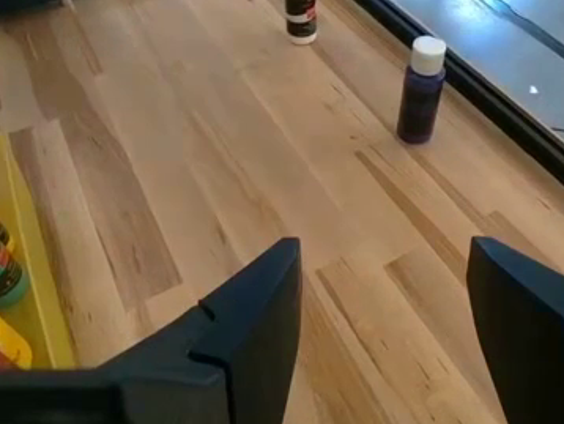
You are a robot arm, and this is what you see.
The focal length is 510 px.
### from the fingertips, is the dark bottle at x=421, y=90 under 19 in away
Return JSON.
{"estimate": true}

